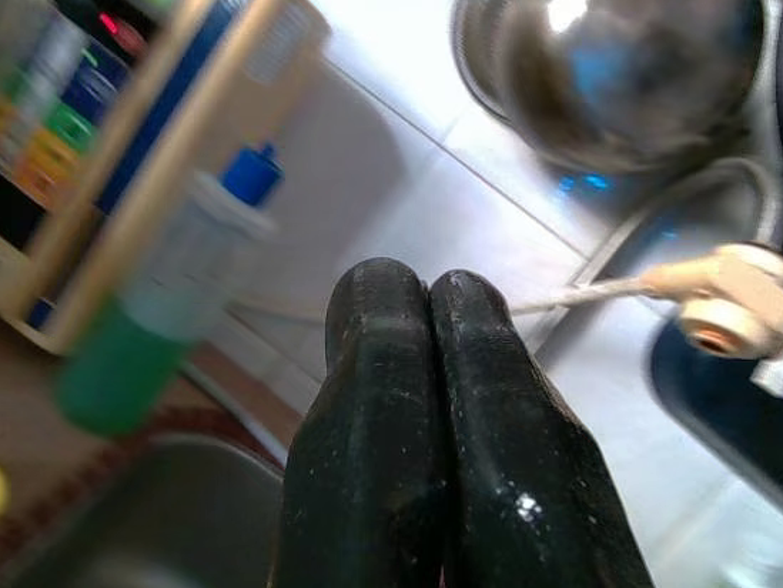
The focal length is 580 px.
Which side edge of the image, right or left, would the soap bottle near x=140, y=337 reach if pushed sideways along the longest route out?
right
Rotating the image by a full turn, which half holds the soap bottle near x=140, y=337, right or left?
left
